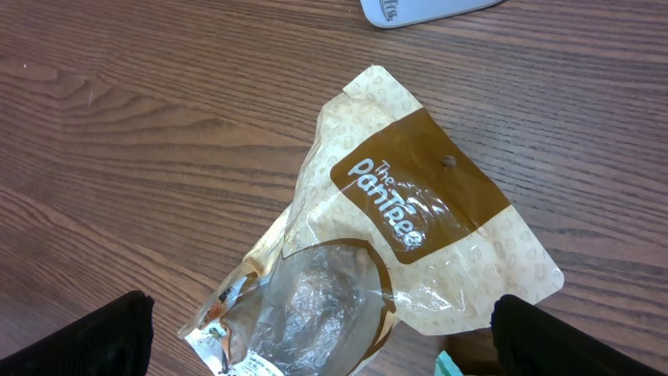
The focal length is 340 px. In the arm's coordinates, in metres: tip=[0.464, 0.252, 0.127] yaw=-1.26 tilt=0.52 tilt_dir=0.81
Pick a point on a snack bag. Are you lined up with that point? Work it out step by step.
Snack bag: at (407, 209)
Where the gripper would land: (374, 257)
Gap right in the picture ≈ 0.017 m
Gap up in the picture ≈ 0.026 m
Picture right, in the arm's axes = (cos(yaw), sin(yaw)) = (cos(-1.26), sin(-1.26)) = (0.306, -0.952)
Picture up, in the arm's axes = (-sin(yaw), cos(yaw)) = (0.952, 0.306)
Move = gap right · picture right + gap up · picture up = 0.017 · (0.306, -0.952) + 0.026 · (0.952, 0.306) = (0.030, -0.008) m
Target = tip + move = (0.464, 0.252) + (0.030, -0.008) = (0.494, 0.244) m
Distance to move = √(0.030² + (-0.008)²) = 0.031 m
Lined up (within 0.02 m)? 0.031 ≥ 0.02, so no
